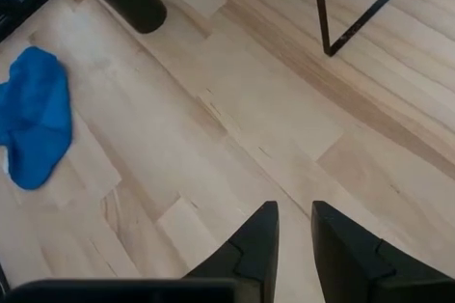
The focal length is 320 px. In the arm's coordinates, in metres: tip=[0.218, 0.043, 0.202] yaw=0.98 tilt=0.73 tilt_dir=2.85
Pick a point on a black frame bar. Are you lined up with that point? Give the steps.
Black frame bar: at (331, 47)
Spot straight below the gripper: (339, 248)
Error right in the picture ≈ 0.007 m (as if seen from straight overhead; perspective puts the point's pixel left of the landing spot)
Error up in the picture ≈ 0.242 m
Picture right, in the arm's axes = (cos(yaw), sin(yaw)) = (cos(0.98), sin(0.98)) = (0.557, 0.830)
Picture up, in the arm's axes = (-sin(yaw), cos(yaw)) = (-0.830, 0.557)
Move = error right · picture right + error up · picture up = 0.007 · (0.557, 0.830) + 0.242 · (-0.830, 0.557) = (-0.197, 0.141) m
Goal = tip + move = (0.218, 0.043) + (-0.197, 0.141) = (0.021, 0.184) m
Length of the move = √((-0.197)² + 0.141²) = 0.242 m
Lined up (within 0.02 m)? 0.242 ≥ 0.02, so no
